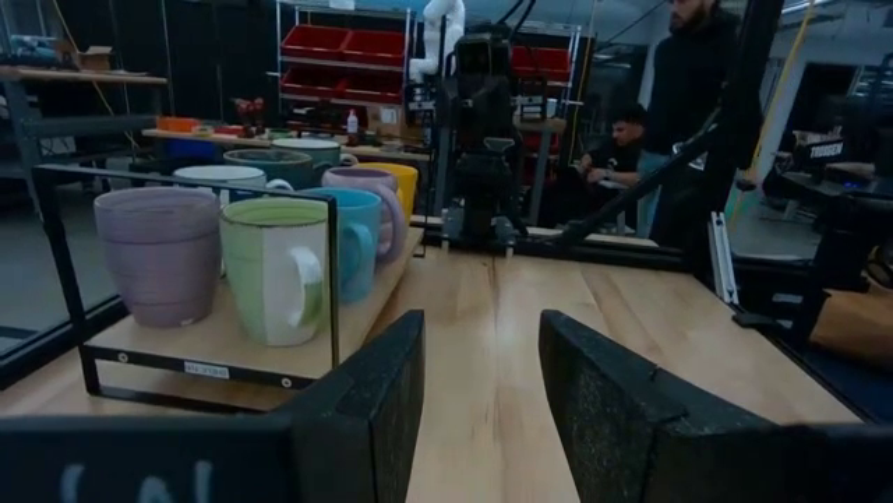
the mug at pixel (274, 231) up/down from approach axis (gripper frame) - 0.034 metres down
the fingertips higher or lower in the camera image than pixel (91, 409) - higher
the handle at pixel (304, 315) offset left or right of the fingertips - 0.117 metres to the left
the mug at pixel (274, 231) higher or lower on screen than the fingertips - higher
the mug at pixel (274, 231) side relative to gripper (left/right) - left
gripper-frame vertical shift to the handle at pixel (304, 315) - 0.099 metres down
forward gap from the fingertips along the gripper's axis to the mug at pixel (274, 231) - 0.198 metres
